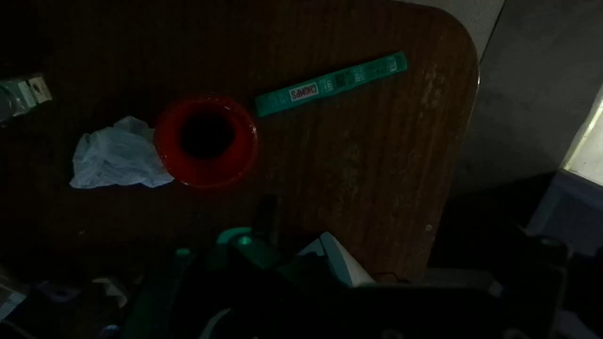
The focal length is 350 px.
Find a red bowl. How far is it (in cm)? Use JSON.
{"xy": [205, 141], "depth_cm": 55.7}
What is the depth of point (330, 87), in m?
0.554
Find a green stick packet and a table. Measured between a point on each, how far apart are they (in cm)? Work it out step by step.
Green stick packet: at (332, 83), depth ≈ 55.3 cm
Table: at (377, 155), depth ≈ 63.9 cm
Gap in the image plane ≈ 14.3 cm
Depth gap = 63.9 - 55.3 = 8.6 cm
Distance = √(gap in the image plane² + depth gap²) = √(14.3² + 8.6²) = 16.7 cm
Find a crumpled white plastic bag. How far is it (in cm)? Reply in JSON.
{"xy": [118, 155], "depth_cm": 52.1}
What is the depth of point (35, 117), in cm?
49.3
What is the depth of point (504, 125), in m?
1.616
